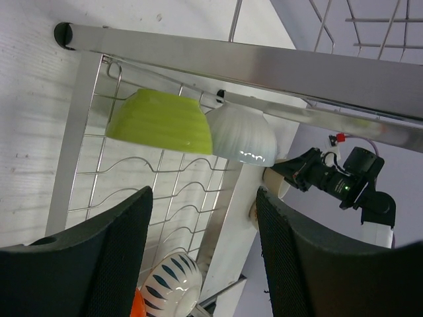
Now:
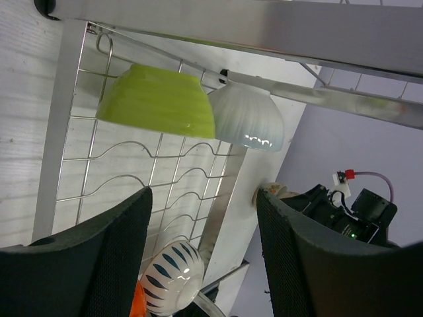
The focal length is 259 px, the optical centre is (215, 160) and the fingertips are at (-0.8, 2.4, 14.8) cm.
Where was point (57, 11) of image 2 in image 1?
[74, 43]
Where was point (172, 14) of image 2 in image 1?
[176, 53]
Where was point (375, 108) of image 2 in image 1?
[358, 127]
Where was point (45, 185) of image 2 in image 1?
[57, 197]
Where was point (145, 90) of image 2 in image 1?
[149, 112]
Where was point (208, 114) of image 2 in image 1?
[206, 132]
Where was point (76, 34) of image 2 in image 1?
[92, 64]
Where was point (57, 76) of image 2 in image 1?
[72, 100]
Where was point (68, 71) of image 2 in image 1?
[83, 96]
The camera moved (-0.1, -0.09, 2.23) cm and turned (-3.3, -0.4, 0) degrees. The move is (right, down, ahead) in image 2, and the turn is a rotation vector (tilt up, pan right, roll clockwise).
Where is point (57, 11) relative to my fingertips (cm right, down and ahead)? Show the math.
Match in image 1: (74, 43)
Lens distortion: small
Corrected for the turn = (74, 43) rotated by (3.3, 0.4, 0) degrees = (72, 25)
Disparity in x = 72 − 57 = 15 px
Pixels from centre = 72 − 215 = -143 px
Depth = (focal length × move right − pixels from centre × move ahead) / disparity = (259 × (-0.1) − (-143) × 2.23) / 15 = (-25.9 − (-318.89)) / 15 = 292.99 / 15 = 19.5 cm
Right of the camera ≈ -12.1 cm
Down from the camera ≈ -11.4 cm
Offset = (right, down, depth) − fingertips = (-12.1, -11.4, 19.5) − (-0.8, 2.4, 14.8) = (-11.3, -13.8, 4.7) cm
Would closing now pinch that exact spot? no
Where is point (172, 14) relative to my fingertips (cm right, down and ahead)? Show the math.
Match in image 1: (176, 53)
Lens distortion: small
Corrected for the turn = (176, 53) rotated by (3.3, 0.4, 0) degrees = (177, 35)
Disparity in y = 35 − 14 = 21 px
Pixels from centre = 35 − 160 = -125 px
Depth = (focal length × move down − pixels from centre × move ahead) / disparity = (259 × (-0.09) − (-125) × 2.23) / 21 = (-23.31 − (-278.75)) / 21 = 255.44 / 21 = 12.2 cm
Right of the camera = (x − centre x) × depth / focal length = (172 − 215) × 12.2 / 259 = -2.0 cm
Down from the camera = (y − centre y) × depth / focal length = (14 − 160) × 12.2 / 259 = -6.9 cm
Offset = (right, down, depth) − fingertips = (-2.0, -6.9, 12.2) − (-0.8, 2.4, 14.8) = (-1.2, -9.3, -2.6) cm
Would closing now pinch that exact spot? no
